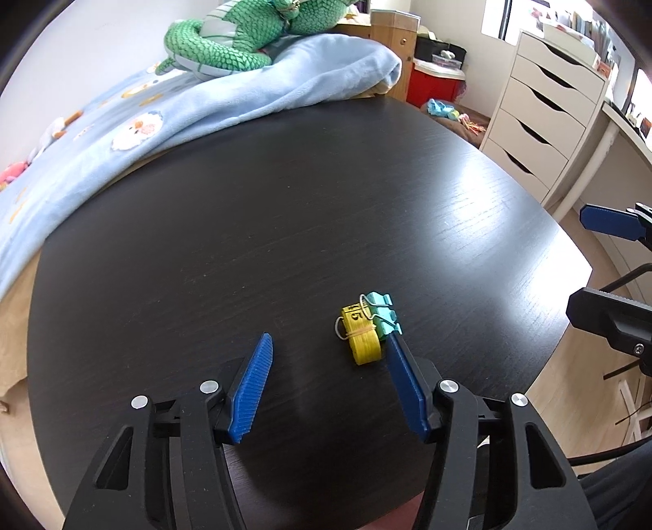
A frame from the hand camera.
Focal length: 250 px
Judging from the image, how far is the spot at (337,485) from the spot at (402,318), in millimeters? ~98mm
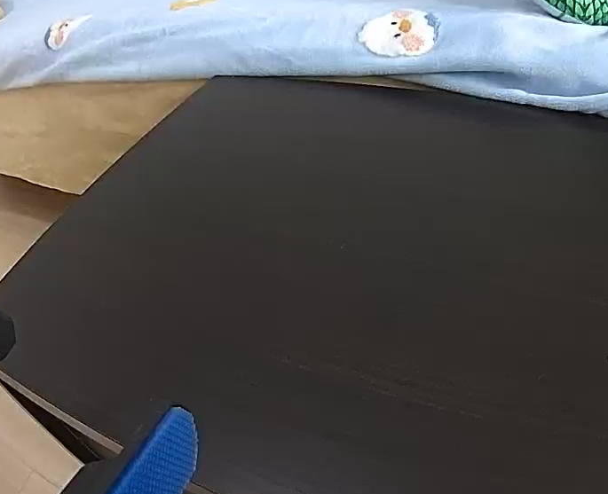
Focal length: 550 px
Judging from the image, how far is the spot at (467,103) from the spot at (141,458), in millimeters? ~442mm
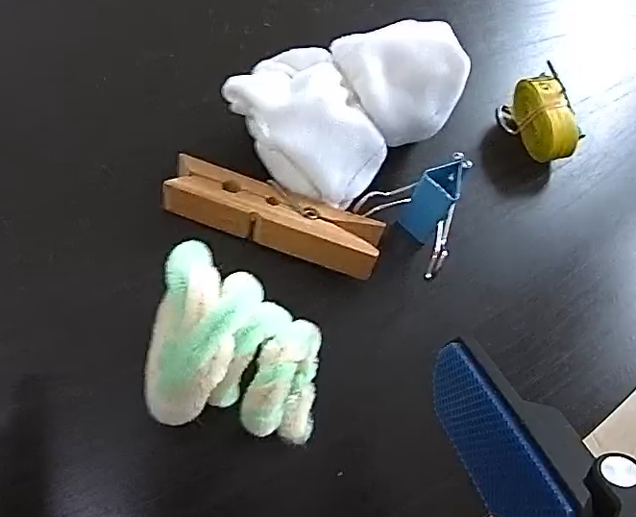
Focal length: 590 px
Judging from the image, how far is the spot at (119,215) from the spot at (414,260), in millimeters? ~86mm
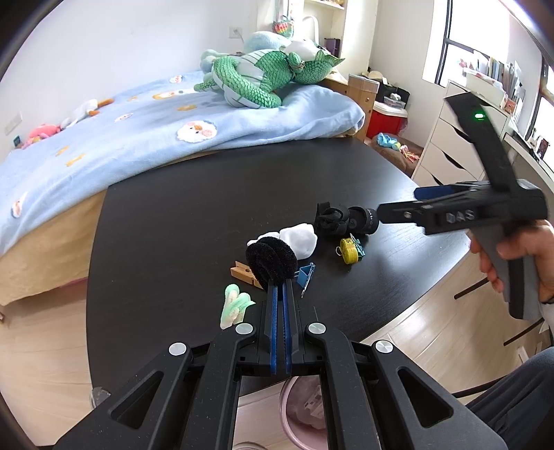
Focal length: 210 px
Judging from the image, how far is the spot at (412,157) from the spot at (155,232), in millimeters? ~1437mm
